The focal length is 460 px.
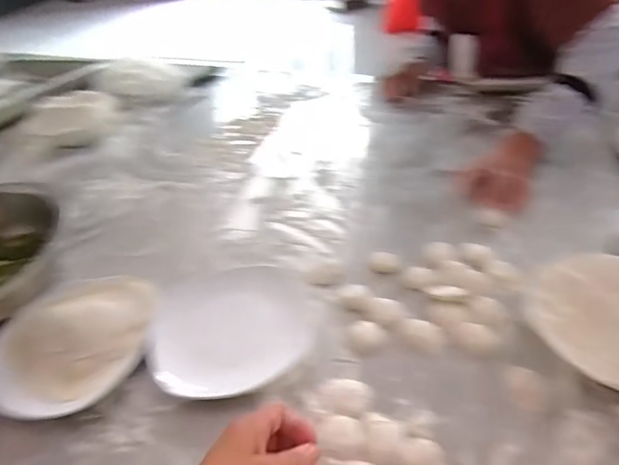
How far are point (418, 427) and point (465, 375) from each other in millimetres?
77

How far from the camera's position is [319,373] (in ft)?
1.624

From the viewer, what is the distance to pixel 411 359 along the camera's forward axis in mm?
495

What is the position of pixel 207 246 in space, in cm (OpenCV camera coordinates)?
(-14.9, 2.1, 66.6)

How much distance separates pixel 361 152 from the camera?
35.75 inches

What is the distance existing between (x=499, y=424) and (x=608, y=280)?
202 millimetres

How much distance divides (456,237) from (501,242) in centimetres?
6.0

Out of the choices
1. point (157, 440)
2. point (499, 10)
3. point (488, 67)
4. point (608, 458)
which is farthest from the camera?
point (488, 67)

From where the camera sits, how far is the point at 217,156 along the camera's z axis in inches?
34.51

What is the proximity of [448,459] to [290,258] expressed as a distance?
31.3cm

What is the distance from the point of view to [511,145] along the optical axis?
0.767 meters

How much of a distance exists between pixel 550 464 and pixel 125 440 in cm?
40.1

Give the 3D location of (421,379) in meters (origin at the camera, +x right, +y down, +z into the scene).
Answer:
(0.117, 0.154, 0.478)

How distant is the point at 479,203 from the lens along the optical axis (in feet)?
2.155

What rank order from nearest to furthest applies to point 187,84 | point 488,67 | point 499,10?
point 499,10 → point 488,67 → point 187,84

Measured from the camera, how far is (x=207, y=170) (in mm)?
846

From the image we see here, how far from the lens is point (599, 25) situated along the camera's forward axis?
0.700 m

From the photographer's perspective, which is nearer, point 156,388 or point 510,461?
point 510,461

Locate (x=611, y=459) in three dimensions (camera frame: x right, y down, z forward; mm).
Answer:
(267, 201, 403)

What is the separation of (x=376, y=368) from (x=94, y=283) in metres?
0.373

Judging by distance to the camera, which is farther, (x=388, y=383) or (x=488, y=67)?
(x=488, y=67)

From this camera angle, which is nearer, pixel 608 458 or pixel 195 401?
pixel 608 458

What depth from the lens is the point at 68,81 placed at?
1145 mm
